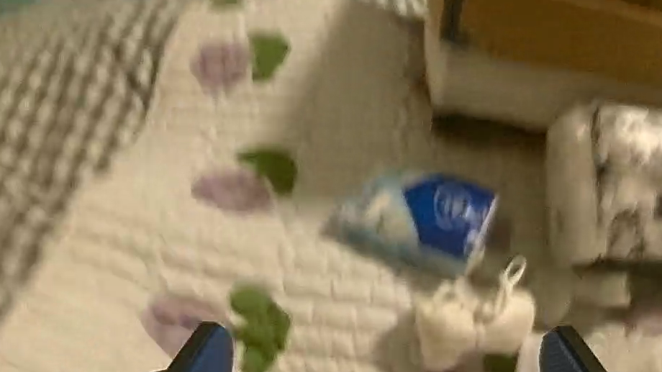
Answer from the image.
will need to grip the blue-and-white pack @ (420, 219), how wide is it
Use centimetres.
5.0 centimetres.
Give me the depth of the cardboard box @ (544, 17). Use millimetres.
193 millimetres.
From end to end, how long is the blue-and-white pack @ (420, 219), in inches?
2.9 inches.
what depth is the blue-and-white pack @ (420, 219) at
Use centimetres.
22.1 centimetres.
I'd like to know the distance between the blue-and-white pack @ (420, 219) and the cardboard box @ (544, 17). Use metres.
0.119 metres.
